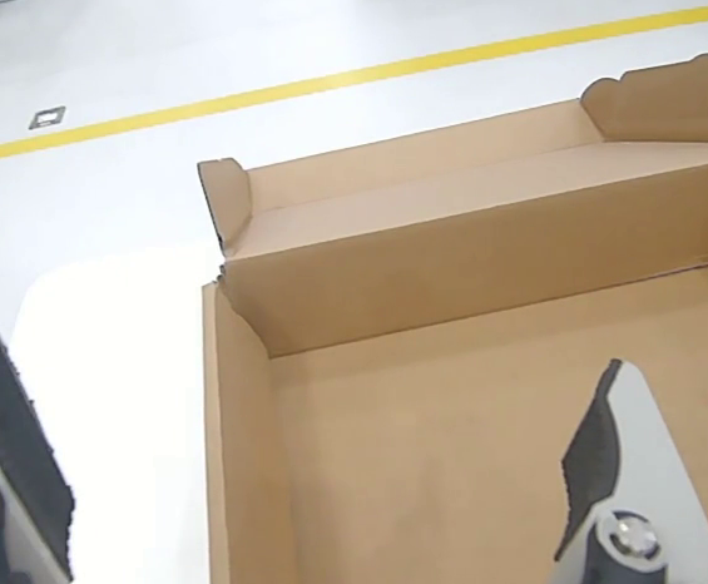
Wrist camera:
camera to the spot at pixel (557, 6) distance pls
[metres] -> 2.246 metres
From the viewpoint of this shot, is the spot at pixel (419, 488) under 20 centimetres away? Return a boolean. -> False
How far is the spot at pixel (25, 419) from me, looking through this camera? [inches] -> 3.9 inches
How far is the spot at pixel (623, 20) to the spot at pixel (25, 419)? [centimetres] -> 241.7 centimetres
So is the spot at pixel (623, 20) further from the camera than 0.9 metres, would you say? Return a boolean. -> True
